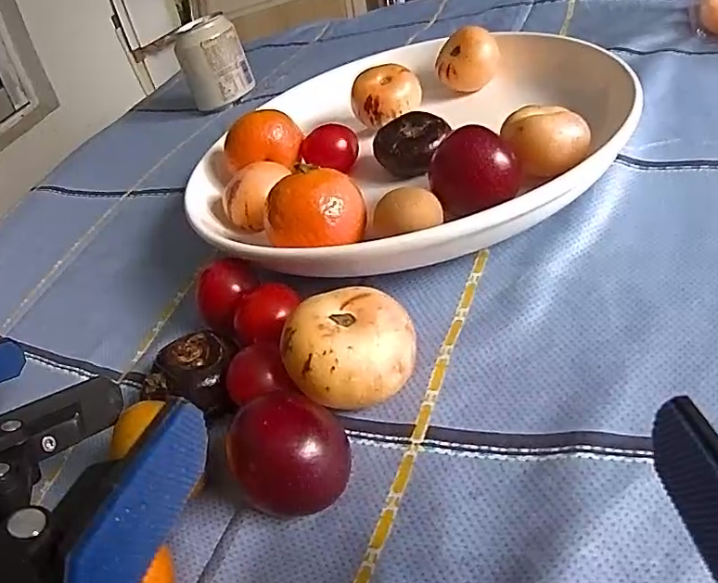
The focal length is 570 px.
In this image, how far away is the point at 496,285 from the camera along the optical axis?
0.23 m

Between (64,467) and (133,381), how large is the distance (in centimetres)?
5.5

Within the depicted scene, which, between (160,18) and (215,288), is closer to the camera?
(215,288)

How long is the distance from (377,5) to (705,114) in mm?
1188

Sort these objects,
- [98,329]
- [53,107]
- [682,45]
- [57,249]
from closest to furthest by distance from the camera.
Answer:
[98,329]
[682,45]
[57,249]
[53,107]

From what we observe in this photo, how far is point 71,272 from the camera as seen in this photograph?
373 mm

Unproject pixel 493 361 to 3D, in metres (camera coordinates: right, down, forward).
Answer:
(0.048, 0.026, 0.203)

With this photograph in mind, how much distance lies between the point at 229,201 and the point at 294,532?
177 millimetres

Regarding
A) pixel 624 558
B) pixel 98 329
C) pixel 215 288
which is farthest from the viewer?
pixel 98 329

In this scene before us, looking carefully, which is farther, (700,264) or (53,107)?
(53,107)

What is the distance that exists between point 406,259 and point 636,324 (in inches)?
3.56

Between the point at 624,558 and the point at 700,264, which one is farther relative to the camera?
the point at 700,264

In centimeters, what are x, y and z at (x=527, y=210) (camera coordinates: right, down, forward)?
(6.2, -3.0, 20.4)

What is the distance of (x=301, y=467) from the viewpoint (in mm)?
162

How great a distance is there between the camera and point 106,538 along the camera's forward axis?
0.08m

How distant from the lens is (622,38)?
0.39m

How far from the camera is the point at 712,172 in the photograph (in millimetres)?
236

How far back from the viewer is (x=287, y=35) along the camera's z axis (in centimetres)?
70.0

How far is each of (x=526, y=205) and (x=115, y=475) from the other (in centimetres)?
16.7

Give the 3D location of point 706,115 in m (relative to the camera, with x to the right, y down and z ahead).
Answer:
(0.200, -0.101, 0.275)

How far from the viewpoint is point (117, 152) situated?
1.744 feet

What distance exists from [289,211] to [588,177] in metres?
0.12

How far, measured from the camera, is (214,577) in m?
0.17
